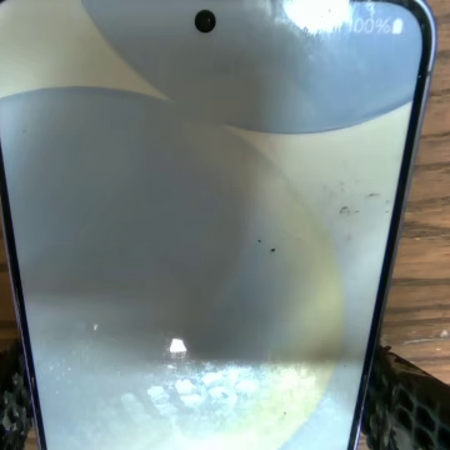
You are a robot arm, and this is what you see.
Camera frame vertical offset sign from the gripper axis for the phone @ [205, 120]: up
